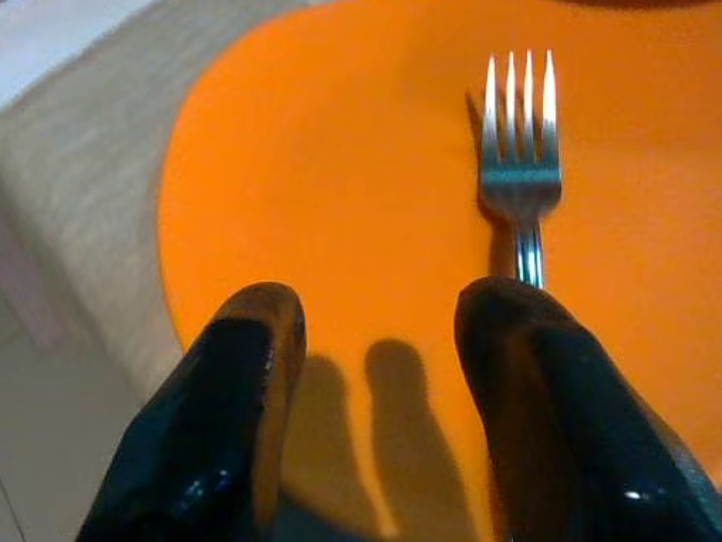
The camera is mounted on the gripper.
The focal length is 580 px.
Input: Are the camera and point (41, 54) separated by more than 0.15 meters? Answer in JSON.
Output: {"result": true}
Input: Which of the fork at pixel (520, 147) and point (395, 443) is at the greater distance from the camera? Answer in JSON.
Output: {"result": "fork at pixel (520, 147)"}
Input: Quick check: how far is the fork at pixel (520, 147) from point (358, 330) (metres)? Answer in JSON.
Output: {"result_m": 0.078}
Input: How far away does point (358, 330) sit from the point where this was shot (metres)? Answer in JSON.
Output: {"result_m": 0.165}
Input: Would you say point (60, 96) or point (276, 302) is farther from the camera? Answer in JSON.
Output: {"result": "point (60, 96)"}
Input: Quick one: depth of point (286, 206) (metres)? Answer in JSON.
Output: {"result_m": 0.195}
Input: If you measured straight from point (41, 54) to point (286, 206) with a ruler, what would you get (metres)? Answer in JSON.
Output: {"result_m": 0.227}
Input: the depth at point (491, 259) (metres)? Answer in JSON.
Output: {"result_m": 0.169}
